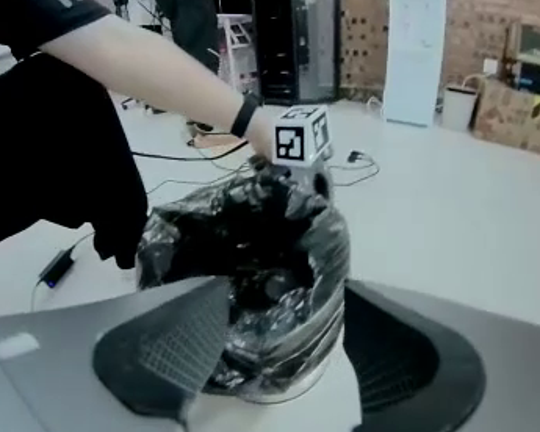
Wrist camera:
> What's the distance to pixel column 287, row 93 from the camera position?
About 164.4 cm.
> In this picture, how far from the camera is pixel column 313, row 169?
Approximately 37.2 cm.
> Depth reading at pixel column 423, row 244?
I'd say 58.9 cm.
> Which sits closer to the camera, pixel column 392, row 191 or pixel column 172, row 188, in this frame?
It looks like pixel column 392, row 191 is nearer.
